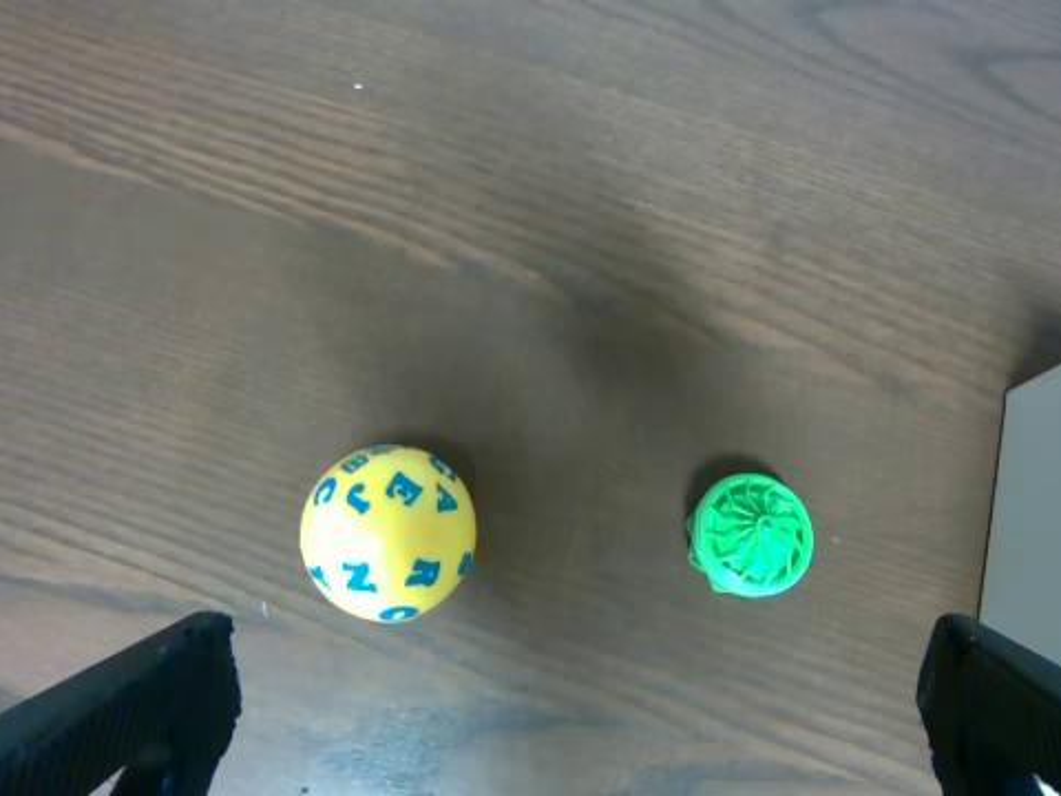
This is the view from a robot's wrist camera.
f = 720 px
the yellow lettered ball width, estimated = 2.4 in.
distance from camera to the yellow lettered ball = 9.9 in.
